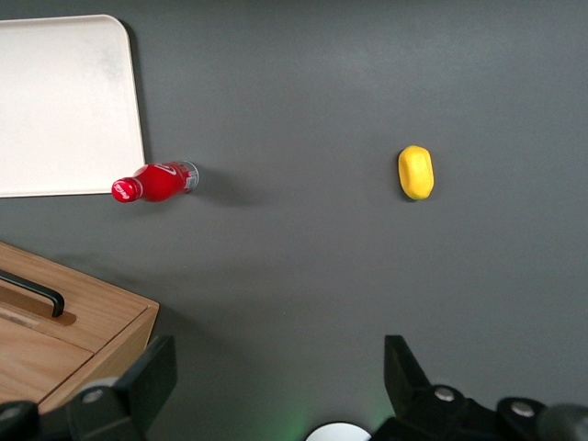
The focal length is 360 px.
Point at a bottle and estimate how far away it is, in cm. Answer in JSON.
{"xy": [153, 183], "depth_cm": 44.0}
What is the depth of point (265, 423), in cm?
66.0
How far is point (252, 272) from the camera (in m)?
0.604
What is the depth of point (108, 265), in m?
0.610
